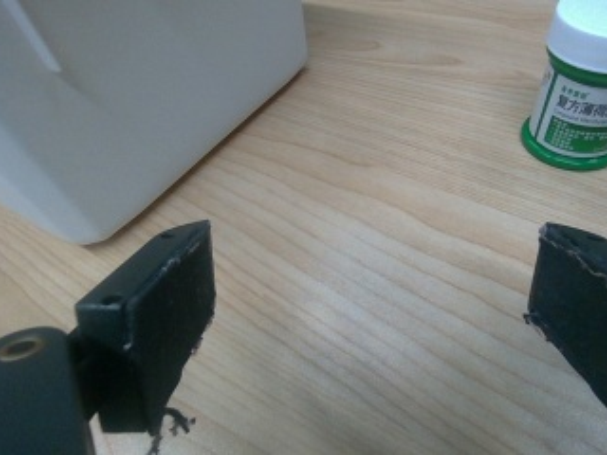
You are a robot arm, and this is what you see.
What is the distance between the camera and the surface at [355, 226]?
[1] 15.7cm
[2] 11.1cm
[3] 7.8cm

1

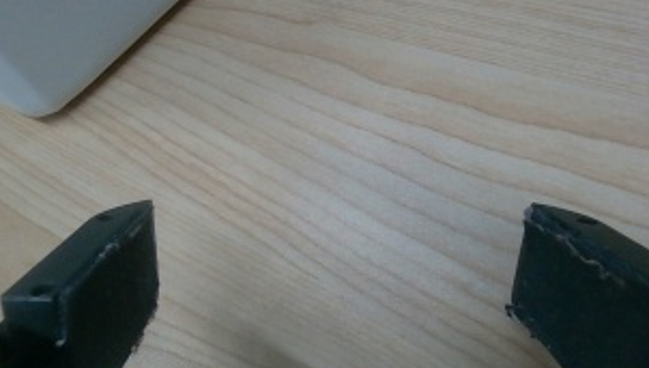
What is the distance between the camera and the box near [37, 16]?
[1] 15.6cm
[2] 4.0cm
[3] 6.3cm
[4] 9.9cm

1

